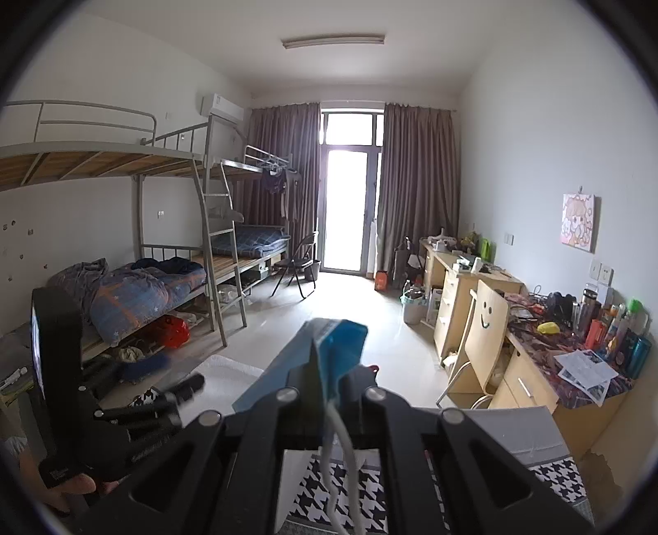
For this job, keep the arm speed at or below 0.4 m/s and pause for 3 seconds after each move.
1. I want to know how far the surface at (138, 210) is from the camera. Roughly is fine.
1.9 metres
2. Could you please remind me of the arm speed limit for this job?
0.4 m/s
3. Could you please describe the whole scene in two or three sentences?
This is a dormitory-style room with metal bunk beds along the left wall and wooden desks along the right wall, one of them cluttered with bottles and papers. At the far end, a bright glass door stands between long dark curtains. The gripper is in the foreground, above a surface with a black and white patterned cloth.
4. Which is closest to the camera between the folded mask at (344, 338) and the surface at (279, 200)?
The folded mask at (344, 338)
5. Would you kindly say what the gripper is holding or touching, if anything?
A blue item with a white strap, like a face mask
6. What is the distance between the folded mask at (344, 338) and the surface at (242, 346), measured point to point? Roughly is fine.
2.0 metres
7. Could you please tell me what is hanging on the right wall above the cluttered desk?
A small pinkish picture
